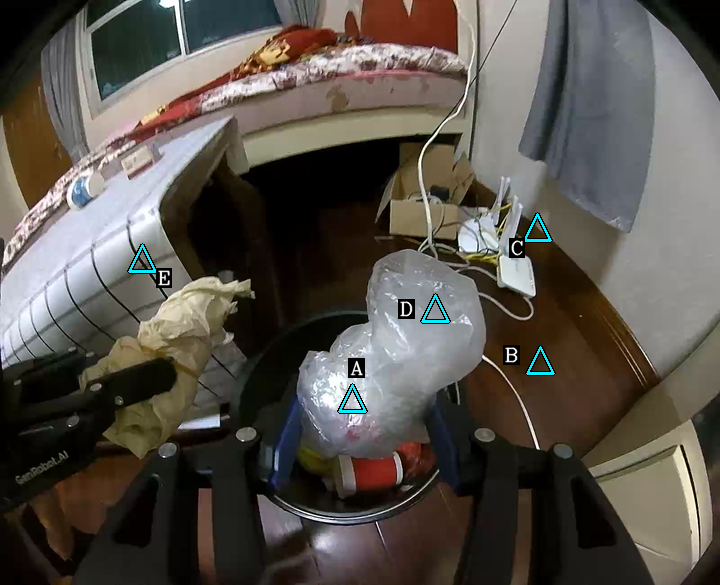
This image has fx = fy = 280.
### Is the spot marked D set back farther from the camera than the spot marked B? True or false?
False.

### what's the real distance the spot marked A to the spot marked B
Approximately 57.2 cm.

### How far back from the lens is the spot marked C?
Approximately 68.2 cm.

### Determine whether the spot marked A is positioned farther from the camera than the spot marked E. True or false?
False.

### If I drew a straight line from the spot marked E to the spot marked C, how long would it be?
Approximately 89.0 cm.

